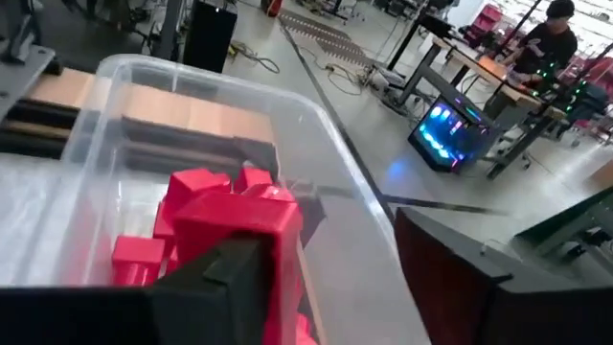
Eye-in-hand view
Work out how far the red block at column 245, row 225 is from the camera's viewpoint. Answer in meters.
0.08 meters.
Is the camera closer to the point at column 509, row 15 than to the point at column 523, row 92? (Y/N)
N.
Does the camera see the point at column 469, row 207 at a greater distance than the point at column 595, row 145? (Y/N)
N.
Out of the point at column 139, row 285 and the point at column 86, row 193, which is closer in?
The point at column 86, row 193.
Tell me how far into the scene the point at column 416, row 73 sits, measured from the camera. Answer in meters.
3.36 meters.
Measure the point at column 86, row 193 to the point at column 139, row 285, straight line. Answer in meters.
0.08 meters.
